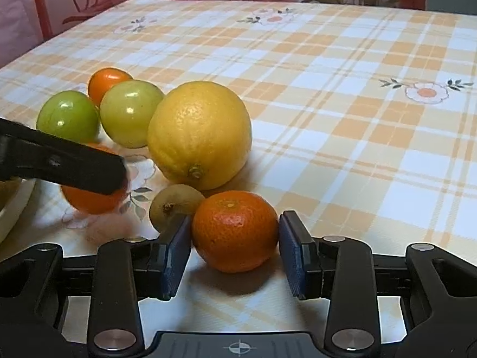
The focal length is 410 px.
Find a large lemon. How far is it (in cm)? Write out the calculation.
Position in the image: (200, 135)
Edge pixels: (150, 120), (250, 148)
Size in pixels = √((250 - 150)² + (148 - 120)²) = 104 px
Actual size ≈ 5.3 cm
Depth = focal length · actual size / size in pixels = 410 · 5.3 / 104 = 20.9 cm
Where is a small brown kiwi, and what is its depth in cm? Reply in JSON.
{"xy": [176, 198], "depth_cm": 16.3}
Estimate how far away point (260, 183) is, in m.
0.22
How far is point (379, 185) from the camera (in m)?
0.20
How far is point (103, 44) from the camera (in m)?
0.49
